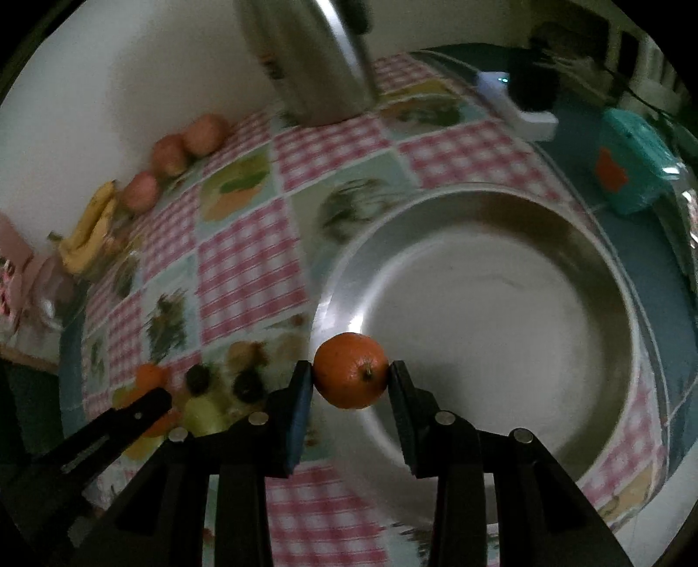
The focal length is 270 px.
From the camera, how far is point x=510, y=278? Answer in centimetres. A rough figure will do. Tell me briefly. About 17cm from the camera.
Give the depth of point x=456, y=145 relative to the camera. Answer in centimetres. A rough figure will do. Tell me briefly. Maybe 22cm.
distance camera point x=320, y=493
Answer in centimetres. A rough figure will do. Tell me briefly. Point x=320, y=493 sits about 17cm away.
Please compute the straight-line distance between point x=201, y=434 and point x=456, y=145. Answer in centimetres. A rough figure will do. Tell me briefly. Best guess: 35cm.
Is point x=289, y=423 at less than 6cm from the camera? True or false? false
depth check: point x=269, y=165 beyond point x=201, y=434? True or false? true
what is distance of point x=148, y=307 to the camera
Answer in centimetres. A rough figure will do. Tell me briefly. Depth: 29cm.
